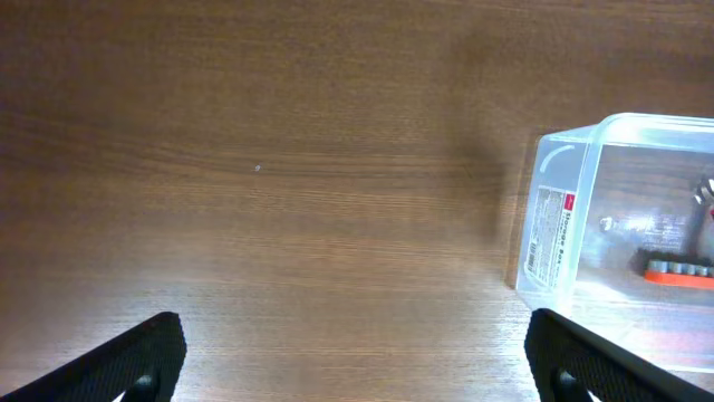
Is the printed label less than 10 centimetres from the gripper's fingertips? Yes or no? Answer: No.
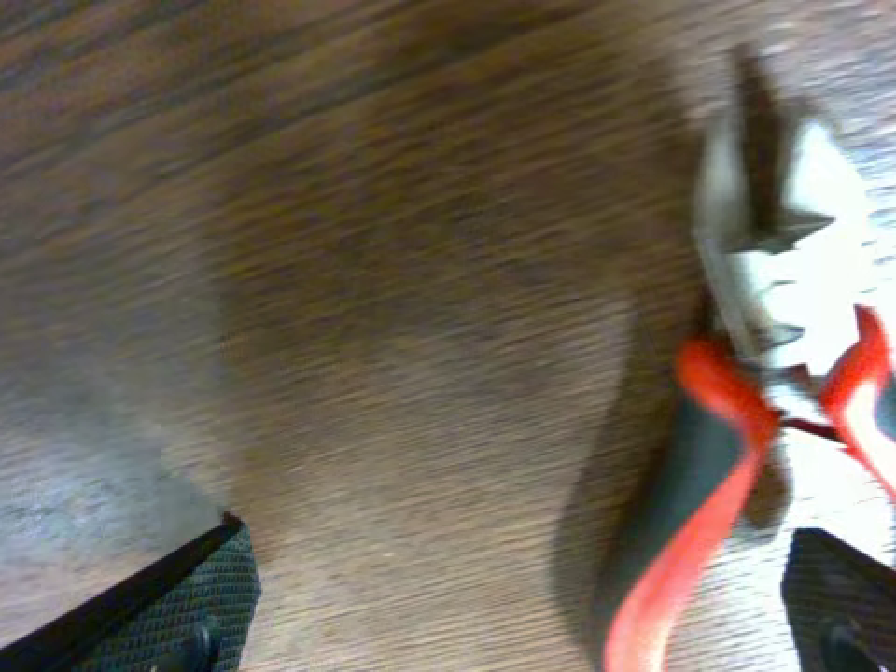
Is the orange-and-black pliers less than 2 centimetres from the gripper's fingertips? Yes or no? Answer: No.
